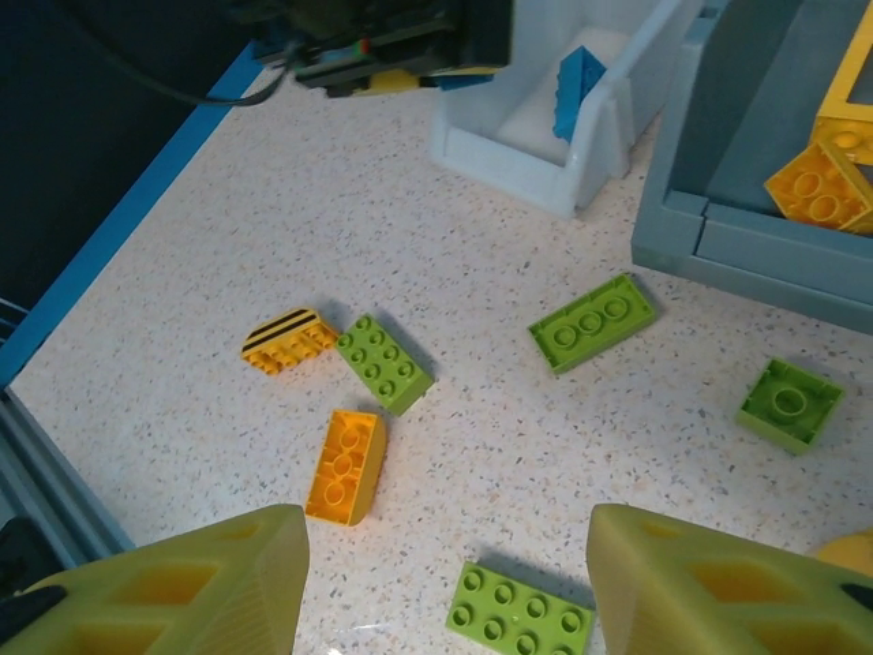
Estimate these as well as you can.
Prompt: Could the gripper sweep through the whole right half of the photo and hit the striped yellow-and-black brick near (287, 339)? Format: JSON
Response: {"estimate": "no"}

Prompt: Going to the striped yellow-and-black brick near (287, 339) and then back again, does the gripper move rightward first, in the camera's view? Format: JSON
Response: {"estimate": "no"}

